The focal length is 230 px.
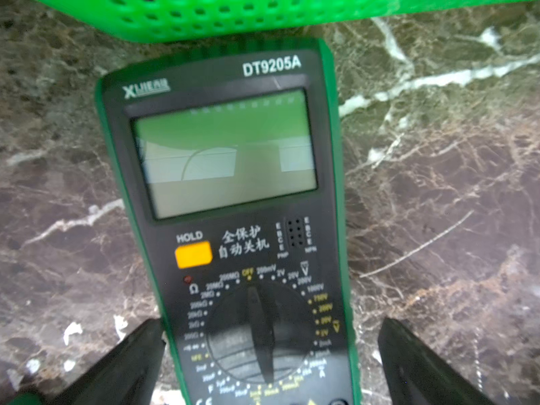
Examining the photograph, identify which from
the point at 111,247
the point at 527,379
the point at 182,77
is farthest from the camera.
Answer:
the point at 527,379

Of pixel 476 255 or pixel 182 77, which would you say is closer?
pixel 182 77

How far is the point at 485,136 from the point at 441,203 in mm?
36

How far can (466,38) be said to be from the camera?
0.338 feet

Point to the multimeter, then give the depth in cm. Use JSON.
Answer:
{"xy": [224, 158], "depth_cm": 8.2}

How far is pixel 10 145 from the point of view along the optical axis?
0.102m

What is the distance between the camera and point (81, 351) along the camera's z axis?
11.9cm

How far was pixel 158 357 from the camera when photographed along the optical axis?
89mm

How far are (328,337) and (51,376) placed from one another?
147 millimetres

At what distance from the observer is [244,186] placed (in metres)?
0.084

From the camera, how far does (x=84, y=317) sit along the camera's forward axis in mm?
116

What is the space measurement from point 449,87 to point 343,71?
2.03 inches

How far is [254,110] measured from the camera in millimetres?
81

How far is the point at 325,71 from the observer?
80 mm

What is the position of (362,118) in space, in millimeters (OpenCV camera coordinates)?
(44, -37, 107)

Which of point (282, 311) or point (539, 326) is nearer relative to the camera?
point (282, 311)

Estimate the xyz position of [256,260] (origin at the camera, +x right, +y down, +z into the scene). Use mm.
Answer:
(-5, 21, 87)

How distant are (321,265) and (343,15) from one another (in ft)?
0.314
